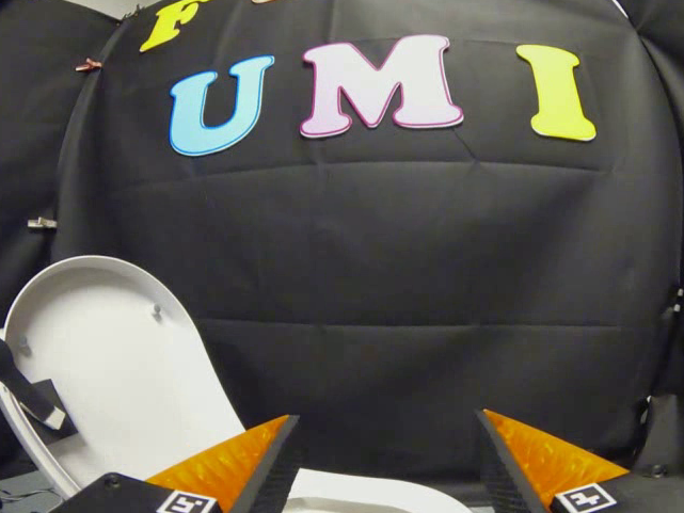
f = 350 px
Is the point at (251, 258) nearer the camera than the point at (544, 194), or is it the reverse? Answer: point at (544, 194)
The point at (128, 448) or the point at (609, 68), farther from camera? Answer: point at (609, 68)
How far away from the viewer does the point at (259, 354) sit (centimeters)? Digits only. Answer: 77.7
